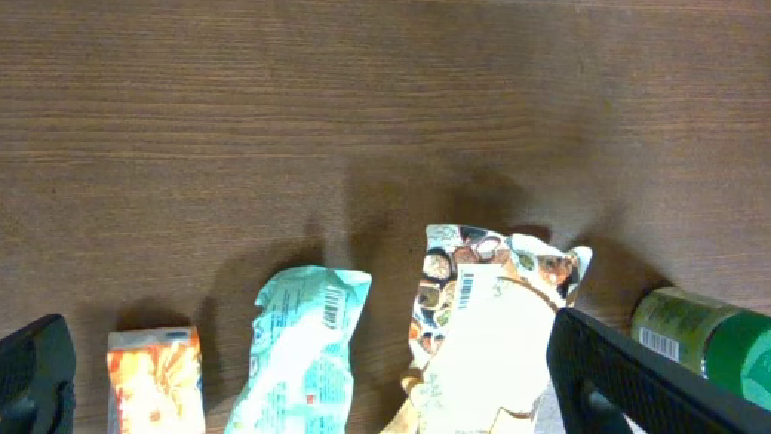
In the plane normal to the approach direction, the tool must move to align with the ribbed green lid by 28 centimeters to the right and 16 centimeters down.
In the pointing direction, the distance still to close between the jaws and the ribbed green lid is 15 centimeters.
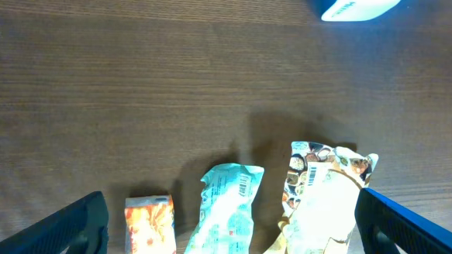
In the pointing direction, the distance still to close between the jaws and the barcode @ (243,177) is 16 centimeters.
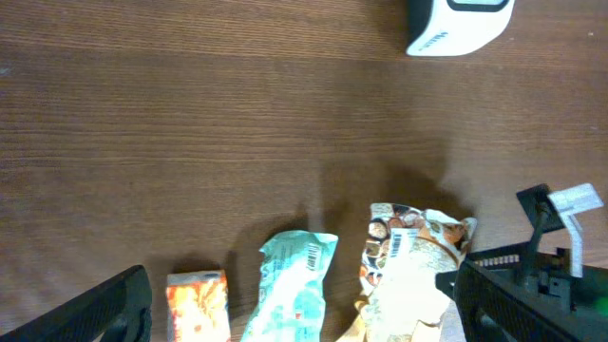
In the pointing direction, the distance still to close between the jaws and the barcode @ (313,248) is 16 centimeters.
